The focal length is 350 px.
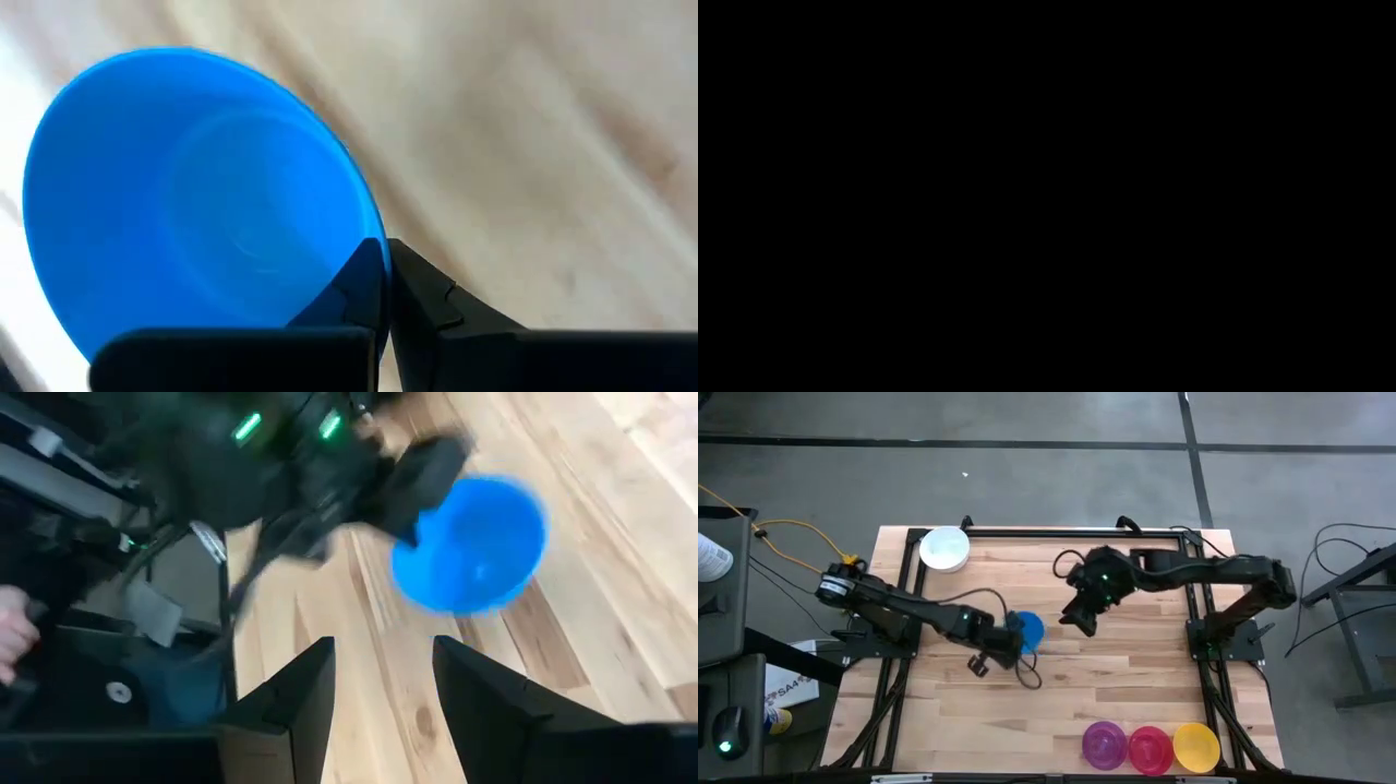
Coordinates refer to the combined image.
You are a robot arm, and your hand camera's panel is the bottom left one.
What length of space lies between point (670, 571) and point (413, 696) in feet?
0.84

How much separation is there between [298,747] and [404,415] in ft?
1.72

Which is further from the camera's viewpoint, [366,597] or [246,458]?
[366,597]

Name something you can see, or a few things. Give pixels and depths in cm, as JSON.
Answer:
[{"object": "blue bowl", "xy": [471, 546], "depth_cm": 31.6}]

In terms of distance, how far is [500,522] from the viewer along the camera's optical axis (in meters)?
0.29

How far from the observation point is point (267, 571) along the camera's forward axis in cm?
53.8

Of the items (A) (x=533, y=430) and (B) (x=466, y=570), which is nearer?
(B) (x=466, y=570)

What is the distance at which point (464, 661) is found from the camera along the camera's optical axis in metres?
0.09

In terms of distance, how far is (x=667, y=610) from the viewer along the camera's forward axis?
0.960 ft

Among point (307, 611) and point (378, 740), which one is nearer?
point (378, 740)

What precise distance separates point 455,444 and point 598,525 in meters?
0.22

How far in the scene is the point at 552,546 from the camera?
35.2cm

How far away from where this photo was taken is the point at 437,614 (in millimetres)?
388

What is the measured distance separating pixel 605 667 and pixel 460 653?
0.937 ft

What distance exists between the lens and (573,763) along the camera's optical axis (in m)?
0.05

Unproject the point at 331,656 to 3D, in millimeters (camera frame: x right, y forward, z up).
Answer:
(-7, 91, -17)

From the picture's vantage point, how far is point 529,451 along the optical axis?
0.39m

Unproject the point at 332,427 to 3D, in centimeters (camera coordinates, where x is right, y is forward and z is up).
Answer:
(-1.5, 22.4, 10.4)
